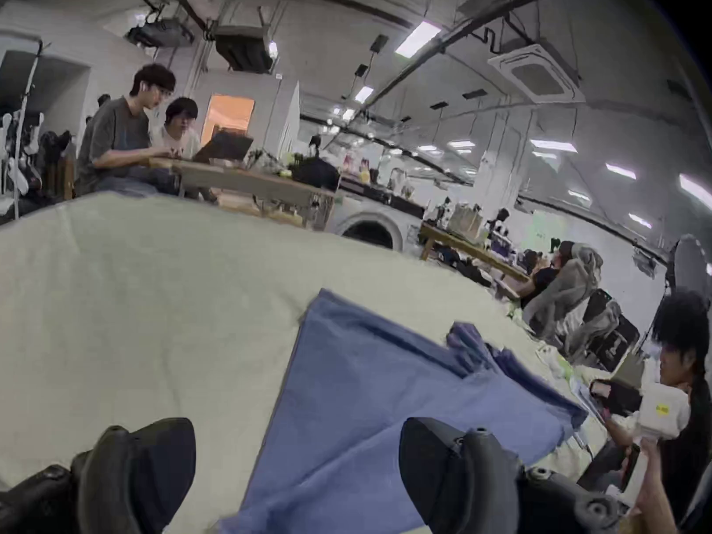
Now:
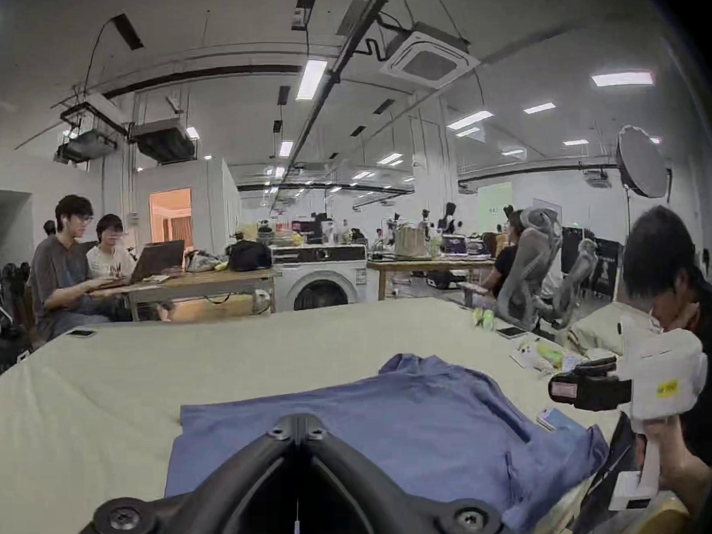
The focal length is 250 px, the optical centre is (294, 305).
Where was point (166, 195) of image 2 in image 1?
[228, 100]
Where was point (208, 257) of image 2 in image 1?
[275, 161]
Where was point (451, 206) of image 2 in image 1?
[504, 213]
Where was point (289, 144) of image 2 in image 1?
[368, 91]
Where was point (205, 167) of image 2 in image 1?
[276, 85]
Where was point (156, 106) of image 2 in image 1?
[245, 12]
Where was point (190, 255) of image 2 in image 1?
[257, 154]
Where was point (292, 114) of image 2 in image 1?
[383, 65]
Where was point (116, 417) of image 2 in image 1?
[176, 262]
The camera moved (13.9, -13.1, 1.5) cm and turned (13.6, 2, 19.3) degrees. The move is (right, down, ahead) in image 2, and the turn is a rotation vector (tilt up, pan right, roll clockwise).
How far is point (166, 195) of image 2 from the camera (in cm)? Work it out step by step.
In image 1: (228, 100)
Lens distortion: too large to triangulate
Estimated depth ≈ 532.3 cm
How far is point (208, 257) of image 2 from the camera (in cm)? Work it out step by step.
In image 1: (275, 161)
Lens distortion: too large to triangulate
Estimated depth ≈ 141.5 cm
